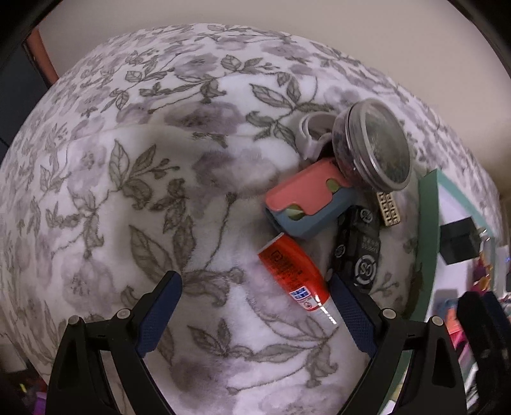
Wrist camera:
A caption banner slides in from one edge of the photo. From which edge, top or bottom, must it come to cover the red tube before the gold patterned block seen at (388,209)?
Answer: Bottom.
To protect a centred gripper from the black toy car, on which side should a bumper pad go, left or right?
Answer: Right.
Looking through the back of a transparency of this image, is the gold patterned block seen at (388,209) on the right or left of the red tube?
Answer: Left.
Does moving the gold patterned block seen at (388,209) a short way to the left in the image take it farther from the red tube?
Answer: No.
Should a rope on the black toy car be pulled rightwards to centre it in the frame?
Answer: No.
